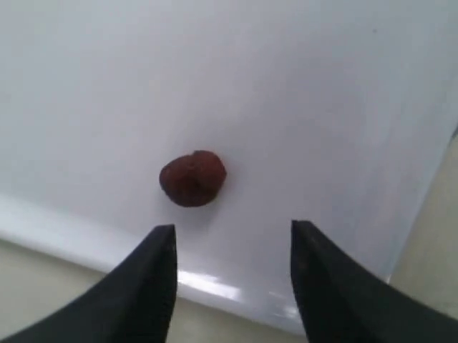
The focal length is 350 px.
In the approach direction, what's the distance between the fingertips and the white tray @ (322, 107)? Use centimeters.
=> 5
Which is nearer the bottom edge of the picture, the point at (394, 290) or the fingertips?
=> the point at (394, 290)
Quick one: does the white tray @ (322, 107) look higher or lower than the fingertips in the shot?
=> higher
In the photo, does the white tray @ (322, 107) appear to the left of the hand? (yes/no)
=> no
